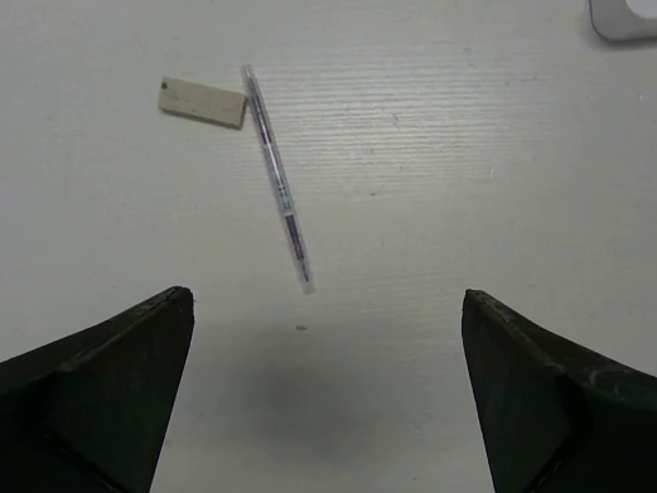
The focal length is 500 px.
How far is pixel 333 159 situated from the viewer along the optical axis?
328mm

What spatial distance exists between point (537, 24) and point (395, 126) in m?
0.117

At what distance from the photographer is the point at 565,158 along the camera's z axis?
0.327 m

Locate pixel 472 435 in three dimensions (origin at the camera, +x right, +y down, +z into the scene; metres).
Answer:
(0.099, 0.130, 0.337)

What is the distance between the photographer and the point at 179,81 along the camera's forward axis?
0.315m

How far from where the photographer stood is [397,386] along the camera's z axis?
1.101ft

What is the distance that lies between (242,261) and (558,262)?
21.3cm

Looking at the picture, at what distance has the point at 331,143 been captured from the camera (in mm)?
327

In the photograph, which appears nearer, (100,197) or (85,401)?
(85,401)

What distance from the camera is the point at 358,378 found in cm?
33.5

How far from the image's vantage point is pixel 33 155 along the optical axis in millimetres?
328

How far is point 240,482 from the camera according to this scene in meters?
0.340

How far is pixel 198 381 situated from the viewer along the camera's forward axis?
13.22 inches

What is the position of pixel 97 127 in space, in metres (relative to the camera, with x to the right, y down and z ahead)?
(-0.151, -0.078, 0.327)

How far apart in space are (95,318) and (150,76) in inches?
6.47

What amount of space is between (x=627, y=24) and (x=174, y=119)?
294 millimetres

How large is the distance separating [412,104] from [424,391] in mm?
194

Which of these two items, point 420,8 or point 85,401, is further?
point 420,8

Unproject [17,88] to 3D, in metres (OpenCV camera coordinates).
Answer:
(-0.203, -0.103, 0.326)

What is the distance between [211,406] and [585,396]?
302 millimetres

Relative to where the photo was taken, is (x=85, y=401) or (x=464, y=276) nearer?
(x=85, y=401)
